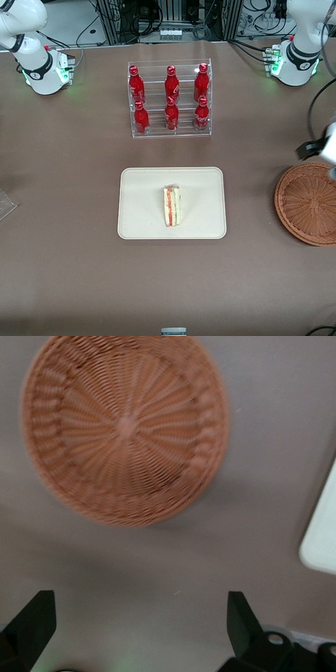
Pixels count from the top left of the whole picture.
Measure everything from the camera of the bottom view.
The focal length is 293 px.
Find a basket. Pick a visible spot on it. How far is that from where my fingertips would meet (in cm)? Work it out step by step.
Where the fingertips would meet: at (144, 594), depth ≈ 16.3 cm
Basket: at (126, 417), depth ≈ 43.9 cm
Forward = object depth - fingertip depth = 43.9 - 16.3 = 27.6 cm
Right of the fingertips ≈ -4.7 cm
Down from the fingertips ≈ -17.8 cm
Total distance = √(forward² + right² + down²) = √(27.6² + (-4.7)² + (-17.8)²) = 33.2 cm
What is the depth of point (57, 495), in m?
0.437
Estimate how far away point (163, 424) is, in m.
0.437
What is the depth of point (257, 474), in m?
0.455
